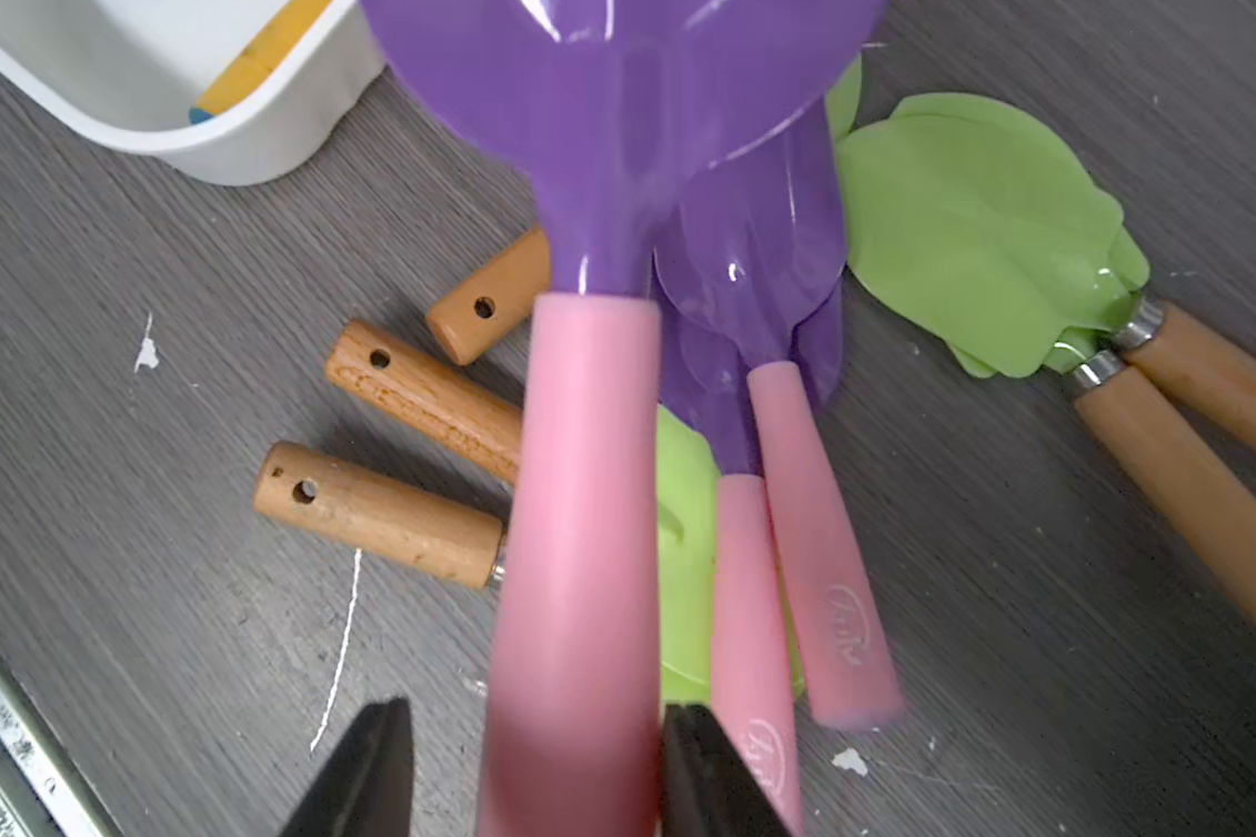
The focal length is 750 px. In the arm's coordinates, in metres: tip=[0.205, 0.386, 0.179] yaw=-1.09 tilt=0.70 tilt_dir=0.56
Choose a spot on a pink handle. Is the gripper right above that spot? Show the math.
Pink handle: at (568, 809)
Spot straight below the gripper: (555, 738)
Error right in the picture ≈ 0.002 m
Error up in the picture ≈ -0.002 m
Picture right, in the arm's axes = (cos(yaw), sin(yaw)) = (cos(-1.09), sin(-1.09)) = (0.462, -0.887)
Picture up, in the arm's axes = (-sin(yaw), cos(yaw)) = (0.887, 0.462)
Move = error right * picture right + error up * picture up = 0.002 * (0.462, -0.887) + (-0.002) * (0.887, 0.462) = (-0.001, -0.003) m
New position = tip + move = (0.205, 0.386) + (-0.001, -0.003) = (0.204, 0.383) m
Distance to move = sqrt((-0.001)^2 + (-0.003)^2) = 0.003 m
Lined up (within 0.02 m)? 0.003 < 0.02, so yes
